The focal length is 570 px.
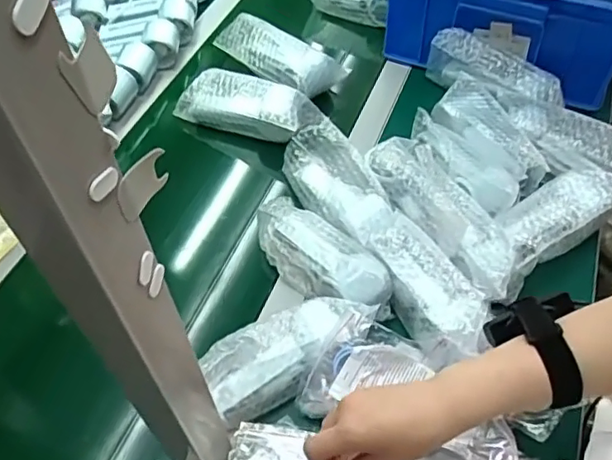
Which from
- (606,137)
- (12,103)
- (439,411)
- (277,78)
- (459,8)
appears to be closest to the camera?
(12,103)

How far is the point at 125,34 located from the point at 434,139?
1.744ft

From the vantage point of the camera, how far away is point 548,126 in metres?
0.712

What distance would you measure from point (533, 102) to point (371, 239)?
1.033 ft

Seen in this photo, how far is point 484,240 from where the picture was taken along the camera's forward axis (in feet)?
1.990

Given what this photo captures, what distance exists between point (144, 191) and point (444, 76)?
659 millimetres

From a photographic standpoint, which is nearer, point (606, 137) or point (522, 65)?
point (606, 137)

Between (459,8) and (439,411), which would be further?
(459,8)

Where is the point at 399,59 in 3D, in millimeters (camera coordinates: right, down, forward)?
(151, -274, 921)

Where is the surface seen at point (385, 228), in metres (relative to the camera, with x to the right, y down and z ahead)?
(0.085, -0.001, 0.612)

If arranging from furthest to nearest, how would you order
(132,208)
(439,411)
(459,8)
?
(459,8) > (439,411) > (132,208)

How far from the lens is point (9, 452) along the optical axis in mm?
723

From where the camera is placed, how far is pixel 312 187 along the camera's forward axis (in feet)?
2.313

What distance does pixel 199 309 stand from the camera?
0.646m

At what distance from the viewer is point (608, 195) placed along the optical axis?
637 mm

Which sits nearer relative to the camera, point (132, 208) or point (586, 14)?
point (132, 208)

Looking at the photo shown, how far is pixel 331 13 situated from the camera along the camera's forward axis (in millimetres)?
988

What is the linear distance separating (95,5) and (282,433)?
30.90 inches

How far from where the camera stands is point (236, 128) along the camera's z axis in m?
0.803

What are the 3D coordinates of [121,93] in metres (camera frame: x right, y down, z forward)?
(-0.265, -0.196, 0.827)

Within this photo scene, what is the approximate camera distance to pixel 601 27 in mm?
716

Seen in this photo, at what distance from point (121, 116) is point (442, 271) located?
52.8 cm

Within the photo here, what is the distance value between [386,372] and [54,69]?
16.46 inches
